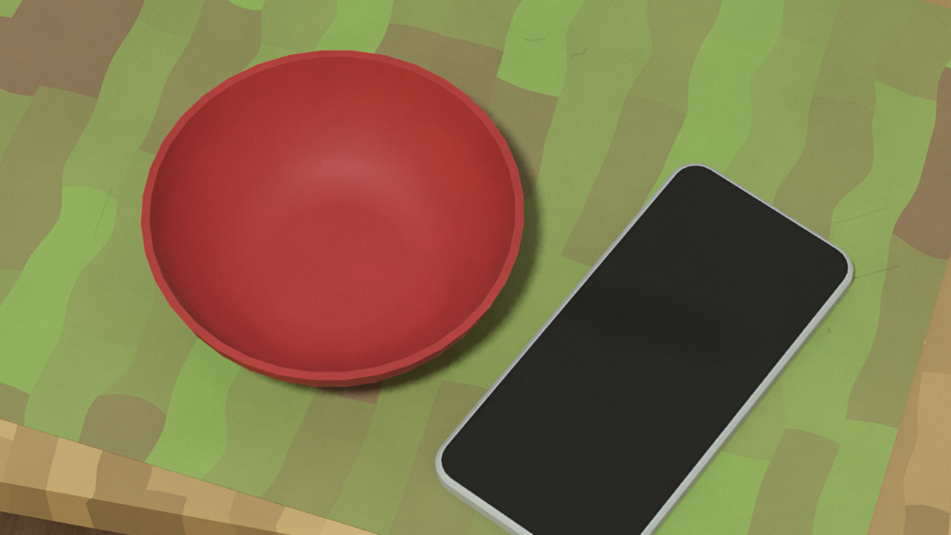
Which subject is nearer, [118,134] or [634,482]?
[634,482]

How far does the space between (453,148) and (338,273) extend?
60 millimetres

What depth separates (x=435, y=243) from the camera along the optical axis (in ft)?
3.648

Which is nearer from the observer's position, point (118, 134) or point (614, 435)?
point (614, 435)

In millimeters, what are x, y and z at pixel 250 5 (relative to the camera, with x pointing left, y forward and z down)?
(84, 1168, -98)

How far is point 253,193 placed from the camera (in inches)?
44.03

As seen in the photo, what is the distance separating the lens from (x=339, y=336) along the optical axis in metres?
1.095

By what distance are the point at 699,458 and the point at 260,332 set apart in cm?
16.0

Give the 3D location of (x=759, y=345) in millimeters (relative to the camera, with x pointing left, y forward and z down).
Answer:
(-99, 1088, 27)

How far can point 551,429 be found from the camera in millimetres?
1072

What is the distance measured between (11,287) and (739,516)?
0.270m

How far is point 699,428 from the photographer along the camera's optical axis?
1.073 metres

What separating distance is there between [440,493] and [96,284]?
14.7 cm

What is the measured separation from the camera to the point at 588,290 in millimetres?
1099

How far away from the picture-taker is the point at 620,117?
1.144 metres

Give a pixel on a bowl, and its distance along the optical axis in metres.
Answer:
(332,217), 1.119 metres

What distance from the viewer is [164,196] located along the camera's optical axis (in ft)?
3.572
